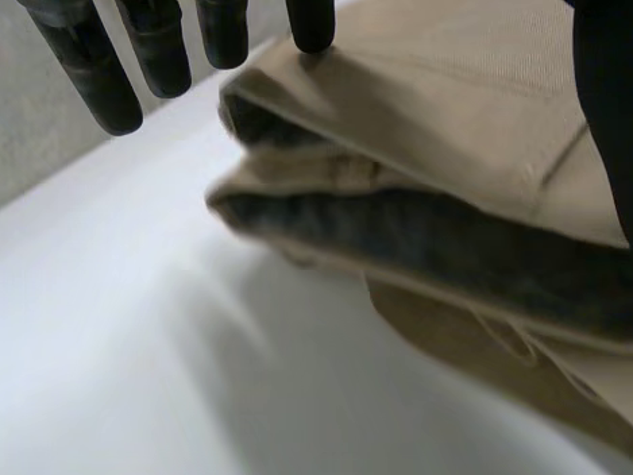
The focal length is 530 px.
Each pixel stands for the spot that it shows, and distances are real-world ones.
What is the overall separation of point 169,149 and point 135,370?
0.817 feet

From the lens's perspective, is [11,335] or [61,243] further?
[61,243]

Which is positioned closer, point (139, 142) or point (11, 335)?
point (11, 335)

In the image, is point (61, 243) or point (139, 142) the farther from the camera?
point (139, 142)

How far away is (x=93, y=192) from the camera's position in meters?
0.445

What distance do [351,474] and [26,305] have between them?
9.25 inches

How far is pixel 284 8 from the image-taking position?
25.65 inches

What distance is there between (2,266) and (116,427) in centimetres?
23.9

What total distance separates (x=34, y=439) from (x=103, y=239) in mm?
153

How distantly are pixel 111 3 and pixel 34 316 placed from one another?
1.284 ft

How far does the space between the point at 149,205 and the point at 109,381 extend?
15.6cm

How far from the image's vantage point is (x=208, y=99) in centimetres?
52.9

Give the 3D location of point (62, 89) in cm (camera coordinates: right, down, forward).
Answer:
(-26.6, -15.5, 56.3)

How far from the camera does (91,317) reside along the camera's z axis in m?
0.283

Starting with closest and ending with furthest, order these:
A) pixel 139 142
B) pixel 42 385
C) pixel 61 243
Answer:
pixel 42 385
pixel 61 243
pixel 139 142

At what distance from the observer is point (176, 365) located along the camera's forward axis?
236mm

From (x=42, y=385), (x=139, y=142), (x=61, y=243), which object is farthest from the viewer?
(x=139, y=142)

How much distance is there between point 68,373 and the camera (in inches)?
9.95

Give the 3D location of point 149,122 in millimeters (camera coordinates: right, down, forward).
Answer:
(-175, -120, 560)

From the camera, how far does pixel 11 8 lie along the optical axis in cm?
52.1

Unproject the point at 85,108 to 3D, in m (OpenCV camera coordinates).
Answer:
(-0.249, -0.139, 0.579)

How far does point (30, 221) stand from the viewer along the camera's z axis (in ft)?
1.527

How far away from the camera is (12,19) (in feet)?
1.718
